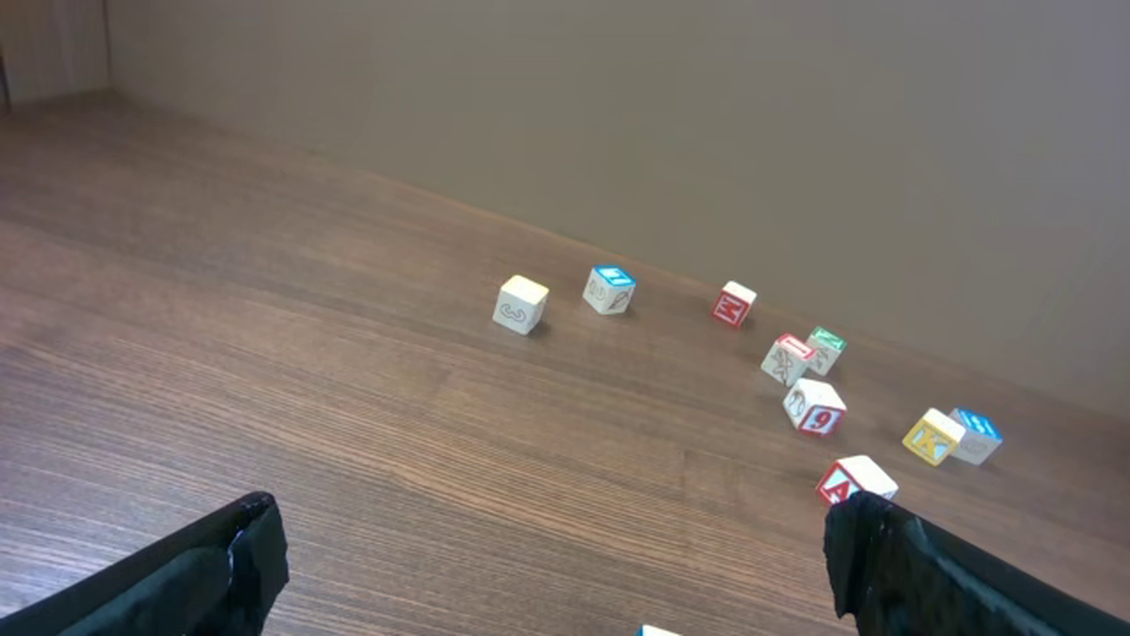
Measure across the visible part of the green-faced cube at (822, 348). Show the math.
Physical span ≈ 3.9 cm
Endpoints: (809, 368), (833, 333)
Span in pixels = √((833 - 809)² + (368 - 333)²) = 42 px
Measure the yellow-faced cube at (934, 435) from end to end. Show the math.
Physical span ≈ 3.8 cm
Endpoints: (921, 457), (947, 417)
Span in pixels = √((947 - 921)² + (457 - 417)²) = 48 px
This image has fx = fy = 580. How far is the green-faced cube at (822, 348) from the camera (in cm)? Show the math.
Distance from the camera = focal length × physical span / span in pixels = 580 × 3.9 / 42 = 53.9 cm
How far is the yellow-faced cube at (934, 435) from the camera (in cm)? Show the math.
Distance from the camera = focal length × physical span / span in pixels = 580 × 3.8 / 48 = 45.9 cm
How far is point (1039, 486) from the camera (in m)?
0.48
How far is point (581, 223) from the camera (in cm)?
61.7
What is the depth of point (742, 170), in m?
0.57
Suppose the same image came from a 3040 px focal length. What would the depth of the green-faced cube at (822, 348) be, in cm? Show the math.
Distance from the camera = focal length × physical span / span in pixels = 3040 × 3.9 / 42 = 282.3 cm
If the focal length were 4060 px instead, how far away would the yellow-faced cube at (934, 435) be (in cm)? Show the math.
Distance from the camera = focal length × physical span / span in pixels = 4060 × 3.8 / 48 = 321.4 cm
